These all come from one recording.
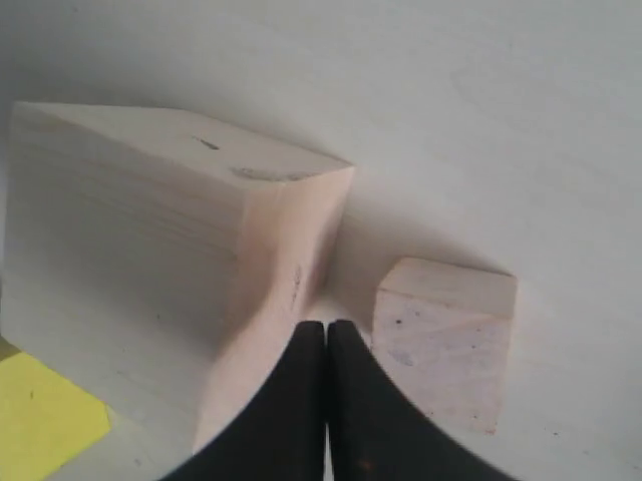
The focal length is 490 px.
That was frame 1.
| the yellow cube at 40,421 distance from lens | 0.24 m |
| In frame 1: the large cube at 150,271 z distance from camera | 0.13 m |
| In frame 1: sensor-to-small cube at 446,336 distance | 0.14 m |
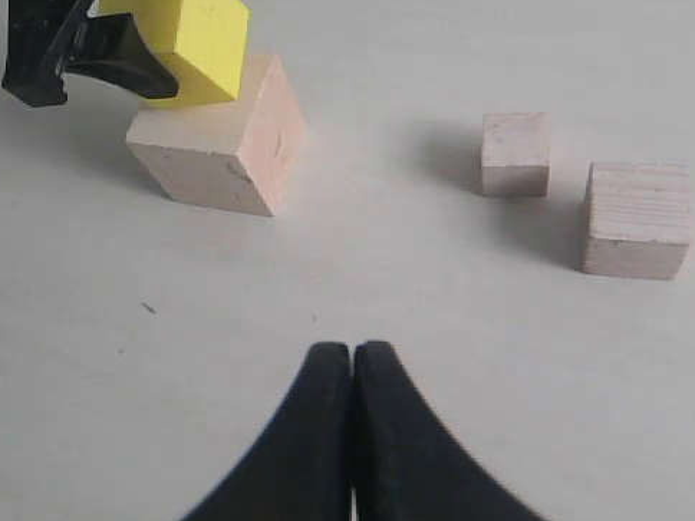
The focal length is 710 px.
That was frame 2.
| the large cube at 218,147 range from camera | 0.42 m |
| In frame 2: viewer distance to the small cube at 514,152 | 0.43 m |
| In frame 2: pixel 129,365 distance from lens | 0.47 m |
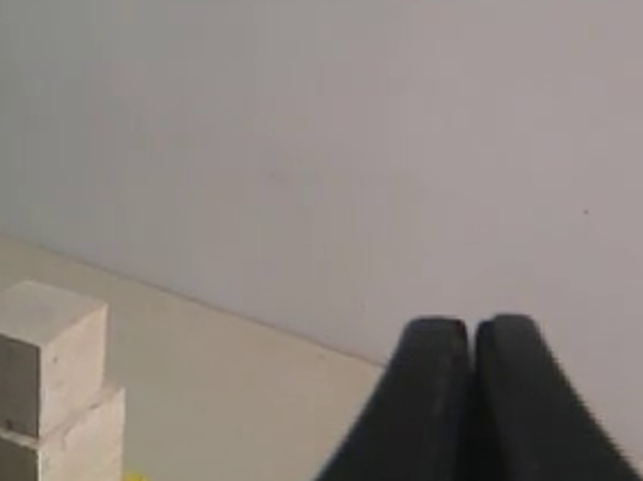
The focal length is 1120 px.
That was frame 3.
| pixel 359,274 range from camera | 0.84 m |
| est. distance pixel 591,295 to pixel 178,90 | 0.35 m |
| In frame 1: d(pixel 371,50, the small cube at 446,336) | 0.10 m |
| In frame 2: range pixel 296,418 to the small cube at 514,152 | 0.36 m |
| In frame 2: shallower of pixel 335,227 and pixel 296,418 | pixel 296,418 |
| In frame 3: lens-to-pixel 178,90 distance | 0.87 m |
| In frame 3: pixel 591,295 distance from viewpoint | 0.75 m |
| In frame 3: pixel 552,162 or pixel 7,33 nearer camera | pixel 552,162 |
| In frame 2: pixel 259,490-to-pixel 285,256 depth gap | 0.40 m |
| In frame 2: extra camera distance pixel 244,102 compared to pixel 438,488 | 0.36 m |
